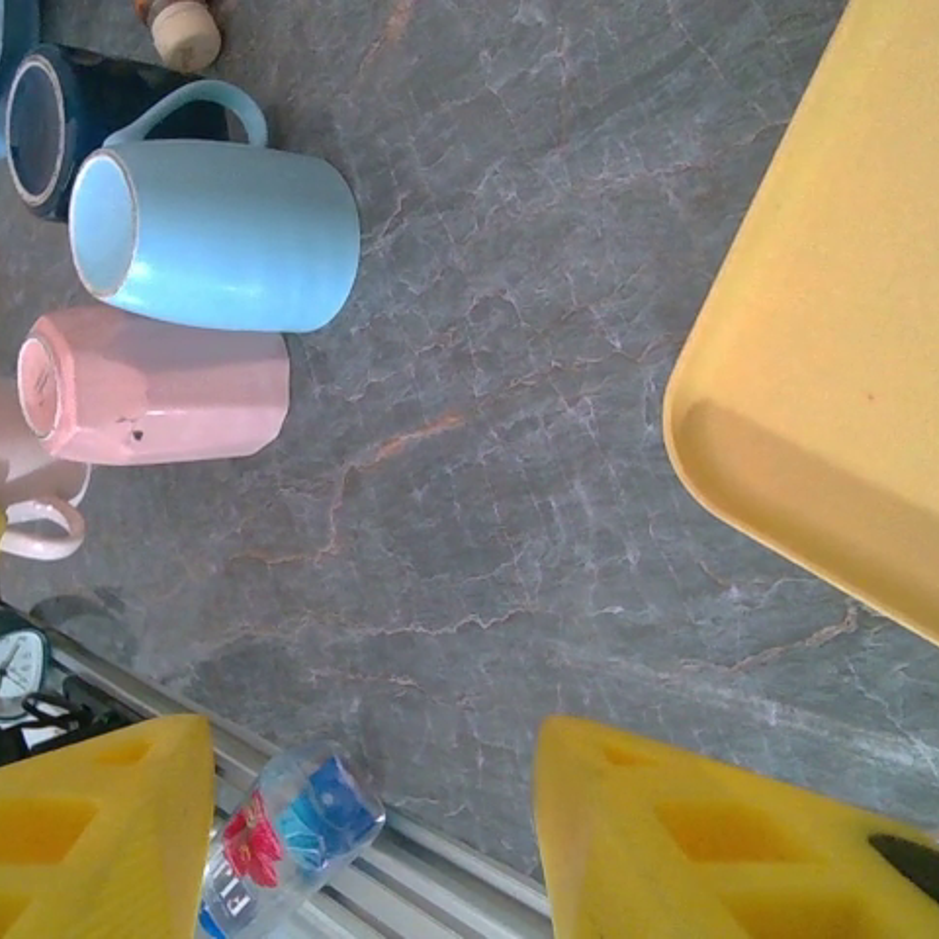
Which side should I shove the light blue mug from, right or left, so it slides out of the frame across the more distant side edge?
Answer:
Left
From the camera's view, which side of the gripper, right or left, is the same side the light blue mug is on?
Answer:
Left
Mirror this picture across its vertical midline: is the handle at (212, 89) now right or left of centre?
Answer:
Right
